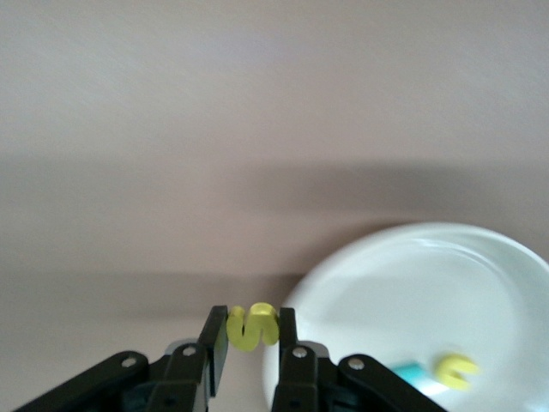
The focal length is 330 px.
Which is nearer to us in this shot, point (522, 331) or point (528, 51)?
point (528, 51)
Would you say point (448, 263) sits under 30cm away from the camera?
yes
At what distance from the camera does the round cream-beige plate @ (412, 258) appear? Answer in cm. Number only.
21.2
